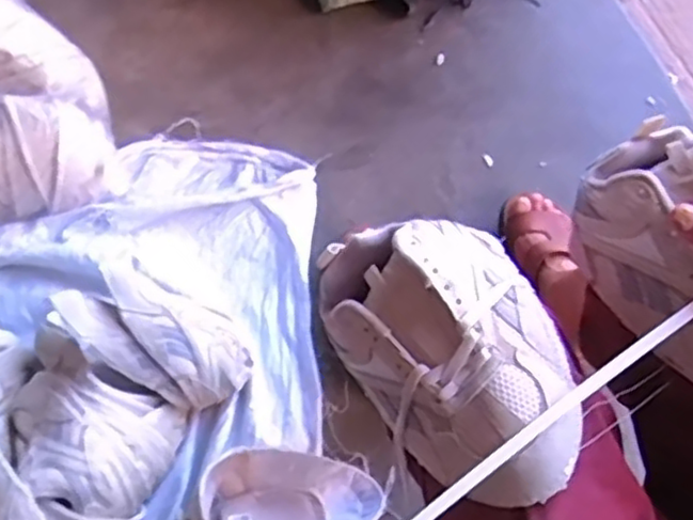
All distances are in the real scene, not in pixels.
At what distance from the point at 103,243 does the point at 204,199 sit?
0.491 feet

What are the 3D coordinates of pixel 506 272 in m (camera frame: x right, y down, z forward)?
(0.106, 0.009, 0.478)

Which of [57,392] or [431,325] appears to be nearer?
[431,325]

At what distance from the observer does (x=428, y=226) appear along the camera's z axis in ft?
1.567

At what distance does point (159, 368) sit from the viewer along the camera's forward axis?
0.849 m

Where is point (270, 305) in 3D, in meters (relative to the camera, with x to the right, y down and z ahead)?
(-0.101, 0.064, 1.010)

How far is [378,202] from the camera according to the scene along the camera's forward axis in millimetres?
1097

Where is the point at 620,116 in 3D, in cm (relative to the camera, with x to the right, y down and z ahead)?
(43.4, -22.5, 114.6)

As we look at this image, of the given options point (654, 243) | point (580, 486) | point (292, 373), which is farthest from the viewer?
point (292, 373)

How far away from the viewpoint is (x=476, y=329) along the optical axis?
443mm

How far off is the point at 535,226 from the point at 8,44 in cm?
74.4

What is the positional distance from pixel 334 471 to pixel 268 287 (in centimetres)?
28.3

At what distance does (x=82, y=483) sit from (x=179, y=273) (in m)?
0.348

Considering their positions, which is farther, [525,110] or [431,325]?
[525,110]

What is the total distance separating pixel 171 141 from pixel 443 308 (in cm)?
79.0

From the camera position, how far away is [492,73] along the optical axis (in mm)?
1253

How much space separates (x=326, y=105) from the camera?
1.179 m

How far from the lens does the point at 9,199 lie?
103.9cm

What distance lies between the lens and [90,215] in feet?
3.474

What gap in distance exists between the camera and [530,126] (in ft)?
3.887

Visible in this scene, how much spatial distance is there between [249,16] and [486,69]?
0.404 metres

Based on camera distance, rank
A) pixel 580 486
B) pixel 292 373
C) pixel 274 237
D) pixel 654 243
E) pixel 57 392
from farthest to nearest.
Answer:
pixel 274 237 → pixel 292 373 → pixel 57 392 → pixel 654 243 → pixel 580 486
